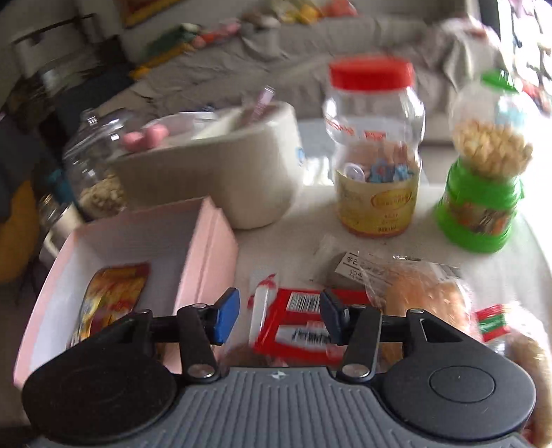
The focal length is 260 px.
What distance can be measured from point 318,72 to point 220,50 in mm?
890

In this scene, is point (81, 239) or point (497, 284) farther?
point (81, 239)

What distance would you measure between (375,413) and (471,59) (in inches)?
54.71

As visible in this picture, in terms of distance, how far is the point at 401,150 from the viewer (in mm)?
174

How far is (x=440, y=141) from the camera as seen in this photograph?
1134 mm

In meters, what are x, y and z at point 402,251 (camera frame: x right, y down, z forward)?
(0.110, 0.023, 0.207)

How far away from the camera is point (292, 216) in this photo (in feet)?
0.876

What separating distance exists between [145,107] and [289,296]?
2.048 m

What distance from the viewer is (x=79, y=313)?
22.4 cm

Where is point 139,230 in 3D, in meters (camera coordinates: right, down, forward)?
(-0.131, 0.005, 0.227)

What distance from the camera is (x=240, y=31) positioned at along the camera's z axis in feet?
4.743

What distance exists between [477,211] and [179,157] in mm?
260

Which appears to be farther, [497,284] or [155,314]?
[155,314]

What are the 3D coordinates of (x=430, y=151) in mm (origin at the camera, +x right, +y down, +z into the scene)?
(802, -387, 1161)

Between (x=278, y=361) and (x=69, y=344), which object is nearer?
(x=278, y=361)

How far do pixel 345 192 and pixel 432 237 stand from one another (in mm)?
93

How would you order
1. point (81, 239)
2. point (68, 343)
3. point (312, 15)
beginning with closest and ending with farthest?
point (68, 343), point (81, 239), point (312, 15)

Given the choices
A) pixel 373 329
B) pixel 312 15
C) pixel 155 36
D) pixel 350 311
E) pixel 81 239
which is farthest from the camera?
pixel 155 36

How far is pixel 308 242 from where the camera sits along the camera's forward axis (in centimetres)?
23.8

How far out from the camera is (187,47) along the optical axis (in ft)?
5.150

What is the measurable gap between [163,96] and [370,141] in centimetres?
205.6

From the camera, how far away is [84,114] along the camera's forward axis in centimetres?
47.0

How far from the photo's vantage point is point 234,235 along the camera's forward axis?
0.876 ft
